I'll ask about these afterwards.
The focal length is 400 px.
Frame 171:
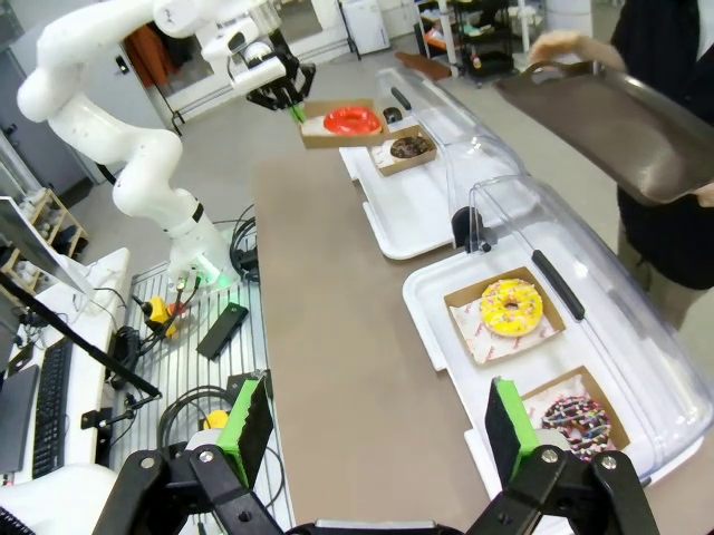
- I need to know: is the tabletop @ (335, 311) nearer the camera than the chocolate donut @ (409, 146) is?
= yes
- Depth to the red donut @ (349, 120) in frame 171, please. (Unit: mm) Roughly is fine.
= 618
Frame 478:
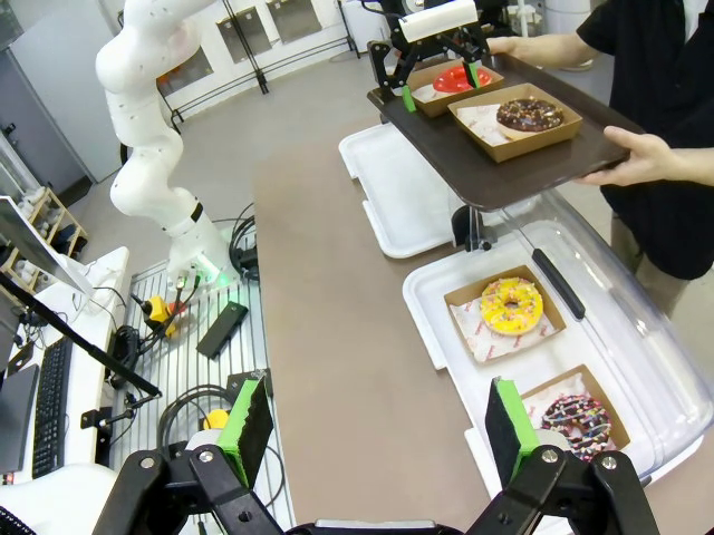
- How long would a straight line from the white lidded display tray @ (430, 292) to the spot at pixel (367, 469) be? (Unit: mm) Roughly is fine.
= 289
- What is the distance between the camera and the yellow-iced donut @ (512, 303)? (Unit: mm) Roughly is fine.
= 564
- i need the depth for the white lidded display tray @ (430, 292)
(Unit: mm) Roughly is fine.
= 636
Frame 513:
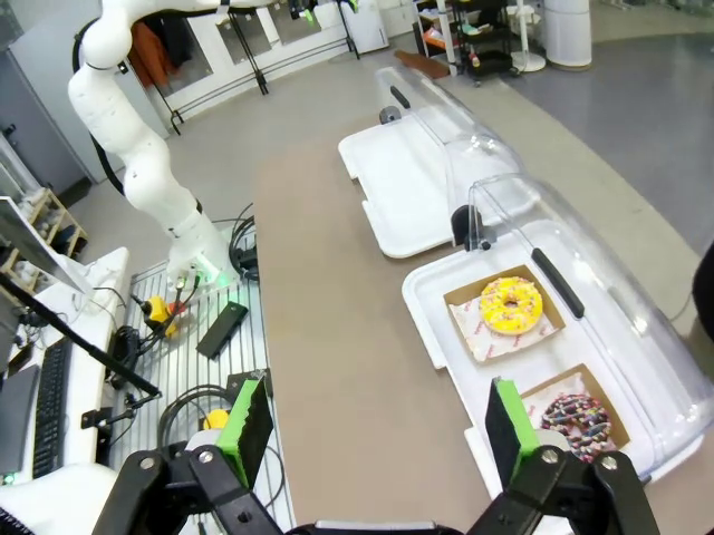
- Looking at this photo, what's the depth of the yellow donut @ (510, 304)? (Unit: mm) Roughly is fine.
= 562
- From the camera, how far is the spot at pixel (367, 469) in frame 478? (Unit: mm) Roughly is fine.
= 501
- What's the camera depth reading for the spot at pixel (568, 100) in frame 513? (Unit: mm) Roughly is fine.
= 2403
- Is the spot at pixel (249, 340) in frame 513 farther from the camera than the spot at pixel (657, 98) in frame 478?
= yes
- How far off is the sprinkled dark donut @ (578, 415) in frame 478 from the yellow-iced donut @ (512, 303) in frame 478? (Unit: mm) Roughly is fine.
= 196
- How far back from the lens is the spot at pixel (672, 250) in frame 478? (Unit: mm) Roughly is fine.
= 585
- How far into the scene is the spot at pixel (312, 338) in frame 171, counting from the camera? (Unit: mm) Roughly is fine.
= 667
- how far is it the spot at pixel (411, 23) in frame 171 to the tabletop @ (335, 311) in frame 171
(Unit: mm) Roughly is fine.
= 3937
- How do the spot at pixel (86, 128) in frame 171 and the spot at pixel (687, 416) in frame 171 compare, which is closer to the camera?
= spot at pixel (687, 416) in frame 171
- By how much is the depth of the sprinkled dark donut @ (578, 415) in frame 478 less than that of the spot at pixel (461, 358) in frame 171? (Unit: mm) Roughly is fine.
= 136
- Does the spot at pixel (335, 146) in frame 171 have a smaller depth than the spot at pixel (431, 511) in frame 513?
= no
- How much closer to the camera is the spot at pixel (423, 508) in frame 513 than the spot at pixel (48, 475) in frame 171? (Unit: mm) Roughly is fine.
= 121
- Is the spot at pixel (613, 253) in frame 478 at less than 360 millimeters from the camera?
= no
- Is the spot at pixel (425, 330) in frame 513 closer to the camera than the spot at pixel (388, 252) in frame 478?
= yes
